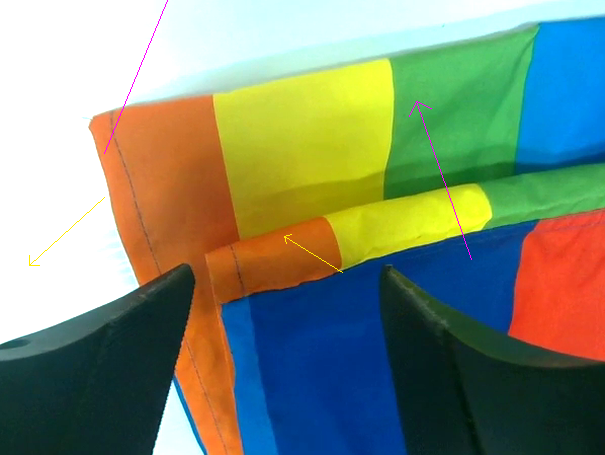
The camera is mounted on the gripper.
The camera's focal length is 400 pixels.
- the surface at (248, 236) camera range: 7 inches.
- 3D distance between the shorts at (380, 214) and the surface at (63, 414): 5 inches.
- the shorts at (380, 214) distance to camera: 6 inches.
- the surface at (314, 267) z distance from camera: 6 inches.
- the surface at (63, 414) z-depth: 3 inches.
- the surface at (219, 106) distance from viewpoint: 6 inches.
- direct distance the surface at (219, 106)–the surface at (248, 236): 2 inches.
